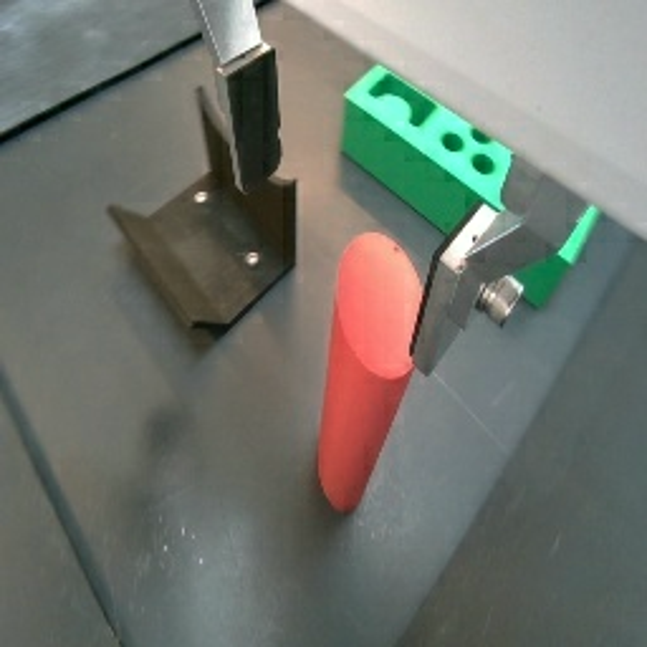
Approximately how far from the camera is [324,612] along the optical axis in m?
0.244

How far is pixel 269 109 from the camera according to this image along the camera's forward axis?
135 mm

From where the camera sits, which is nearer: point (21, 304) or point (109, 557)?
point (109, 557)

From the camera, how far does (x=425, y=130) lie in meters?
0.363

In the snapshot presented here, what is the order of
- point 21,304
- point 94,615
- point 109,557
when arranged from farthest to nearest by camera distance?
point 21,304 > point 109,557 > point 94,615

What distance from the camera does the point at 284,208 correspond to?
0.306 metres

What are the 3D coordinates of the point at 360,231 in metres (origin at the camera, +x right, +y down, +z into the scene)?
(0.042, -0.066, 0.376)

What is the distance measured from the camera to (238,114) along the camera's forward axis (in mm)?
130

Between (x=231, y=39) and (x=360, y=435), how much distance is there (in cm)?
12.9

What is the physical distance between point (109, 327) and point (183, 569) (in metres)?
0.159

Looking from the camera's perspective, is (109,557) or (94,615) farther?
(109,557)

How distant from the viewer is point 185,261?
0.343 metres

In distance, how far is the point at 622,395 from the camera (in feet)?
0.873

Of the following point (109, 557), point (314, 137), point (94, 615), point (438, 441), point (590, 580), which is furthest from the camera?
point (314, 137)

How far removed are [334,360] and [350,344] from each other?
0.077ft

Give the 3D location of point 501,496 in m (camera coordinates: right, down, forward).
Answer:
(0.125, 0.087, 0.263)

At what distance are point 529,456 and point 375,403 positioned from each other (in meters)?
0.177

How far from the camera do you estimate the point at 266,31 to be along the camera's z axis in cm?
51.1

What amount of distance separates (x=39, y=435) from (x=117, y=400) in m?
0.055

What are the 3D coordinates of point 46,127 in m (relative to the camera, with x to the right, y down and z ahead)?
(-0.288, -0.157, 0.417)

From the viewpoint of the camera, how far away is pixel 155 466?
0.906 ft

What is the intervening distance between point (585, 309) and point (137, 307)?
39.0 cm

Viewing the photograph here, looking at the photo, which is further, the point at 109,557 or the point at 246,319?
the point at 246,319
